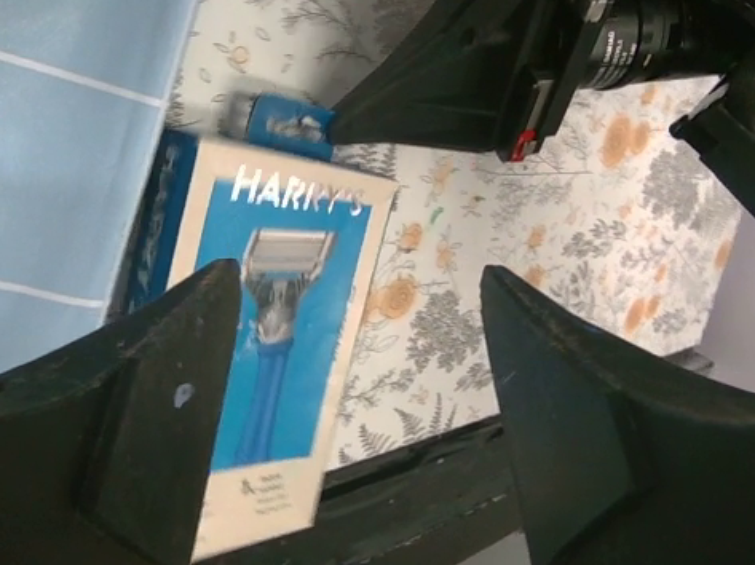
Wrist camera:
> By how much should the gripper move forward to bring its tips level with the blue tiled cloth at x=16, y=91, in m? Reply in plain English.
Along the gripper's pointing direction, the blue tiled cloth at x=16, y=91 lies ahead of the fingertips by 0.088 metres.
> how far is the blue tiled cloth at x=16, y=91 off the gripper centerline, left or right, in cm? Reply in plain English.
The lateral offset of the blue tiled cloth at x=16, y=91 from the gripper fingertips is 12.2 centimetres left.
